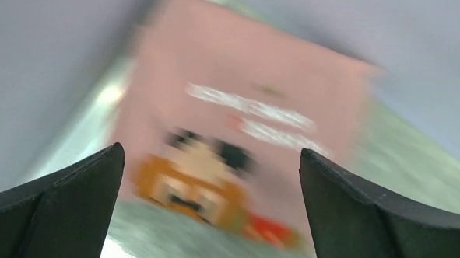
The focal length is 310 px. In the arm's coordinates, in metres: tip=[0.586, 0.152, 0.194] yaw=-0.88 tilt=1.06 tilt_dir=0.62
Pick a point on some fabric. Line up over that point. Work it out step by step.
Fabric: at (230, 94)
Where the gripper would land: (197, 163)
Error right in the image ≈ 0.033 m
Error up in the image ≈ 0.075 m
Image right, in the arm's axes = (cos(yaw), sin(yaw)) = (cos(-0.88), sin(-0.88)) = (0.637, -0.771)
Image up, in the arm's axes = (-sin(yaw), cos(yaw)) = (0.771, 0.637)
Move = error right * image right + error up * image up = 0.033 * (0.637, -0.771) + 0.075 * (0.771, 0.637) = (0.079, 0.022) m
New position = tip + move = (0.586, 0.152) + (0.079, 0.022) = (0.665, 0.174) m
Length of the move = sqrt(0.079^2 + 0.022^2) = 0.082 m
Lined up before the move (within 0.02 m)? 0.082 >= 0.02, so no
